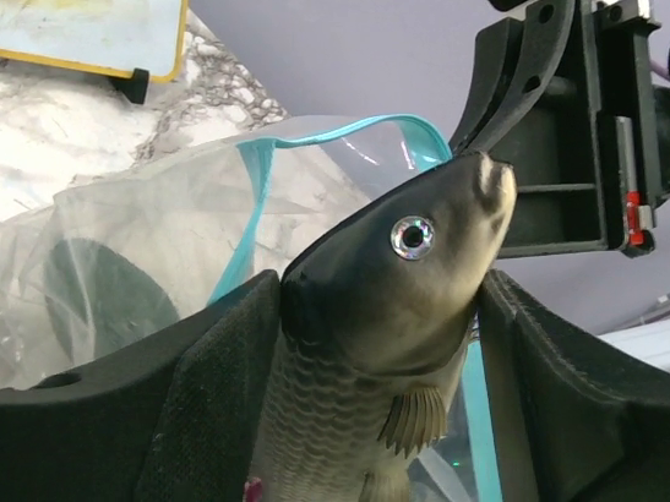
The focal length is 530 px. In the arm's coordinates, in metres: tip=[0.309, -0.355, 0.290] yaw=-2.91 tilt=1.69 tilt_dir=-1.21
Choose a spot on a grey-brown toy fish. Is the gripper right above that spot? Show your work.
Grey-brown toy fish: pixel (395, 318)
Spot straight below the gripper: below the image
Gap right in the image ≈ -0.006 m
Gap up in the image ≈ -0.024 m (as if seen from straight overhead; perspective puts the point's pixel above the landing spot)
Image right, in the arm's axes = (cos(yaw), sin(yaw)) = (cos(-2.91), sin(-2.91)) = (-0.973, -0.230)
Image up, in the arm's axes = (-sin(yaw), cos(yaw)) = (0.230, -0.973)
Move = gap right * image right + gap up * image up = -0.006 * (-0.973, -0.230) + (-0.024) * (0.230, -0.973) = (0.000, 0.025) m
Target = tip + move = (0.309, -0.355) + (0.000, 0.025) = (0.309, -0.330) m
Length of the move = sqrt(0.000^2 + 0.025^2) = 0.025 m
Lined up (within 0.02 m)? 0.025 >= 0.02, so no
